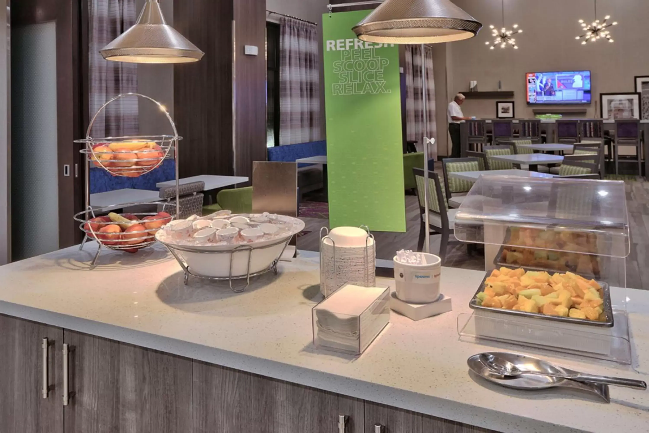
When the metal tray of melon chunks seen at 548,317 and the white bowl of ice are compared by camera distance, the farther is the white bowl of ice.
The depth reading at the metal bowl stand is 246 cm.
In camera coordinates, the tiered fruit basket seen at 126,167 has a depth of 280 cm.
